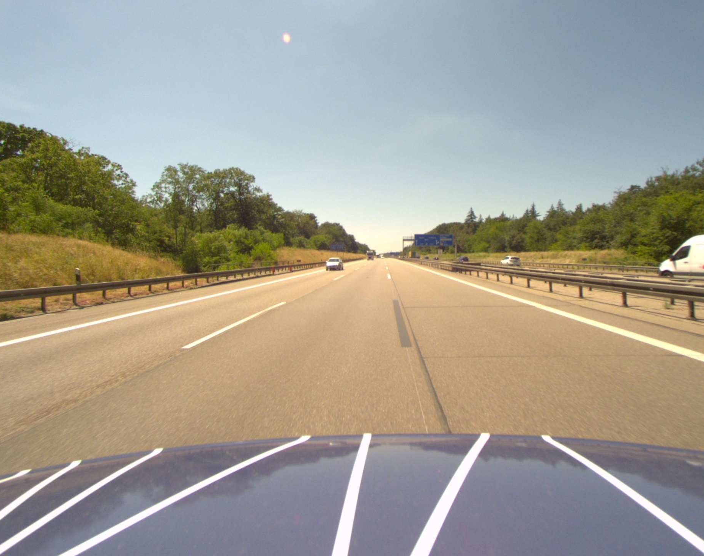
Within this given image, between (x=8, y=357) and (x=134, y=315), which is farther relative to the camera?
(x=134, y=315)

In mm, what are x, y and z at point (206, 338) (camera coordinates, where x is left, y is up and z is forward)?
(3010, -1244, 7478)

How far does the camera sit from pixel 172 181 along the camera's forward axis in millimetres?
41074

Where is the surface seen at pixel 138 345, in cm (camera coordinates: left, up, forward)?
(419, -130, 714)

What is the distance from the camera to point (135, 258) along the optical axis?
20733 millimetres

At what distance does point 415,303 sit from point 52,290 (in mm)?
13740

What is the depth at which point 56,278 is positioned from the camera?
14.4m

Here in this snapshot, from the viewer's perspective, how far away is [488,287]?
57.2ft

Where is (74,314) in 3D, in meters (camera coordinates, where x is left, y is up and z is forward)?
(9.05, -1.16, 11.92)

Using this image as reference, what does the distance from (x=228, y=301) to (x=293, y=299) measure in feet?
8.21

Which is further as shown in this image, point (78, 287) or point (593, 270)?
point (593, 270)

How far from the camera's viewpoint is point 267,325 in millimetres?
8755

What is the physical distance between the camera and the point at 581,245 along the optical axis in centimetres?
6031

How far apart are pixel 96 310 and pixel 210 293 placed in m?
5.45

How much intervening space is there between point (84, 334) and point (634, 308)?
14.7 meters

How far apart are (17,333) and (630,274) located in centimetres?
4612

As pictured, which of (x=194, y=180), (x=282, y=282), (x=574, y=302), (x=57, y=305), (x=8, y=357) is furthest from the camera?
(x=194, y=180)

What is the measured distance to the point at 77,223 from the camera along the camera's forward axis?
2207 centimetres

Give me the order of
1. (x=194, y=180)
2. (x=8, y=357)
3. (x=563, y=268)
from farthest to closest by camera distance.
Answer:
1. (x=563, y=268)
2. (x=194, y=180)
3. (x=8, y=357)

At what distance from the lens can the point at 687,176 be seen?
5348 cm

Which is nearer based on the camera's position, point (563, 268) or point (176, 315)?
point (176, 315)

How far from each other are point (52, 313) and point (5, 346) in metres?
4.99

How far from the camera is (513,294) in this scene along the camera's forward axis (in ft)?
46.3
